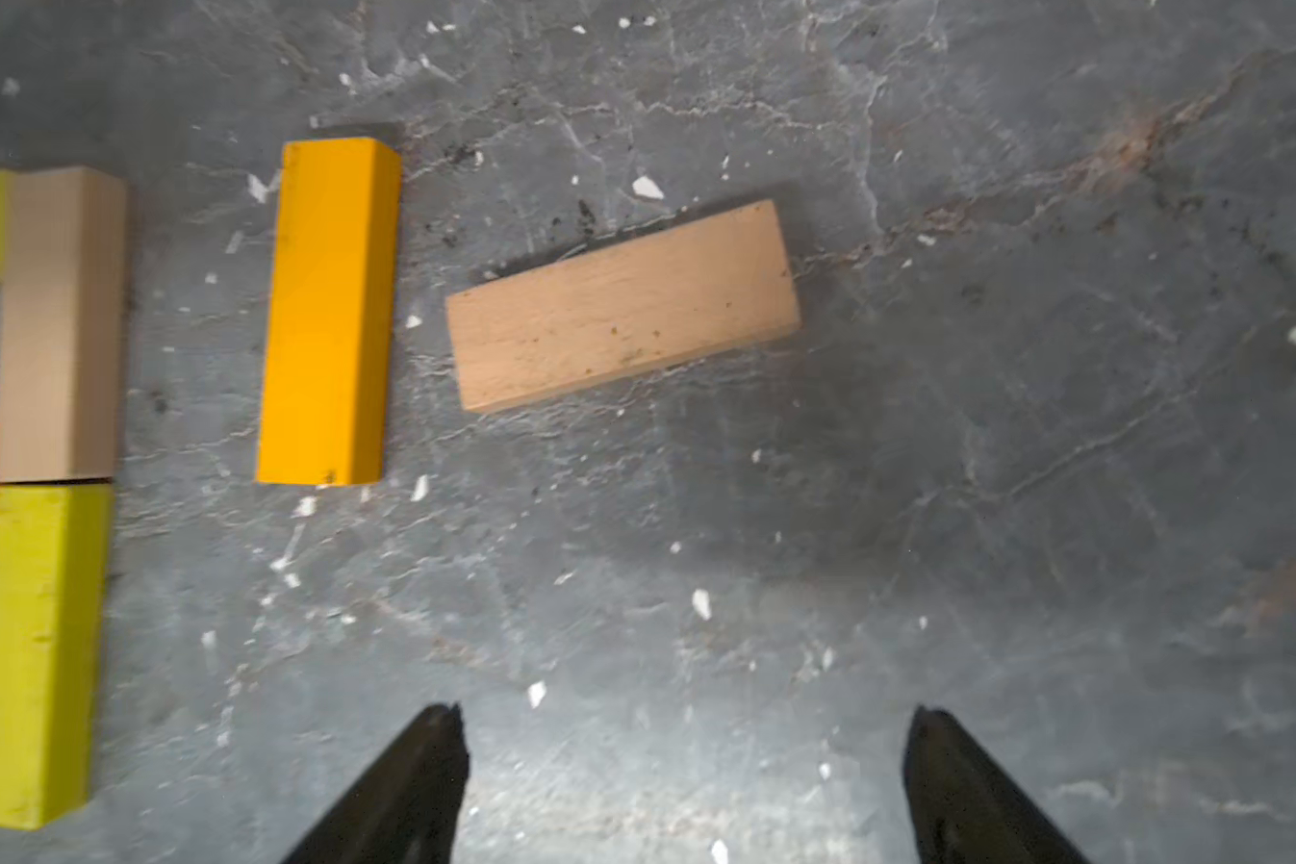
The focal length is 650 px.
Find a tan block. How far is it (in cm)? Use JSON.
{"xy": [623, 307], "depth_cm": 16.6}
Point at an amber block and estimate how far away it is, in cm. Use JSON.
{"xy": [326, 310], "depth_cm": 18.0}
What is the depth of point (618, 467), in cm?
17.6
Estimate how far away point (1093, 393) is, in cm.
15.7
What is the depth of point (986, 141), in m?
0.167
